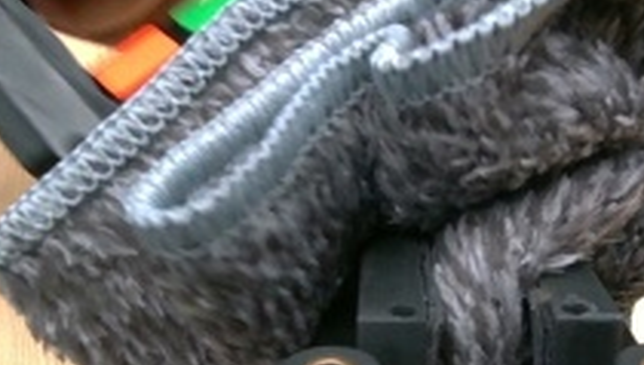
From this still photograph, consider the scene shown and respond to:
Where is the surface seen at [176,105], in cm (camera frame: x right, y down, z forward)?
(-1.7, -0.9, 8.2)

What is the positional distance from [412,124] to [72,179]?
0.040m

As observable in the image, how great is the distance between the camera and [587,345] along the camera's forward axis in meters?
0.068

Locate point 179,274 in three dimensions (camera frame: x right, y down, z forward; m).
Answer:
(-0.016, 0.011, 0.080)

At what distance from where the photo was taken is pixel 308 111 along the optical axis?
7.6cm

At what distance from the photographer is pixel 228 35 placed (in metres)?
0.082

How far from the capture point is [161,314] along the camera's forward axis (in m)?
0.084

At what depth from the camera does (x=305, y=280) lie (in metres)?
0.082

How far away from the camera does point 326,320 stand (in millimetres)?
85

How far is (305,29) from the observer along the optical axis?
0.081 meters

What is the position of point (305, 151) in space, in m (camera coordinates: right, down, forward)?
(-0.002, -0.003, 0.077)

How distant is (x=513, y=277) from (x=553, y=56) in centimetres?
2.6

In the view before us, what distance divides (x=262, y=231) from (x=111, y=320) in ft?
0.073

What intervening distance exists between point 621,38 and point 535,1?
1.6 centimetres

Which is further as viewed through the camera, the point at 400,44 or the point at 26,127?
the point at 26,127

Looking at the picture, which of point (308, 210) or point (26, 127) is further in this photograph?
point (26, 127)

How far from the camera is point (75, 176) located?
0.266ft

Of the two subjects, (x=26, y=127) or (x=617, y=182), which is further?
(x=26, y=127)

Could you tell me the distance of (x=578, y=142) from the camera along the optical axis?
76 millimetres

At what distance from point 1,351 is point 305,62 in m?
0.218

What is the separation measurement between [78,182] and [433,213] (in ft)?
0.138
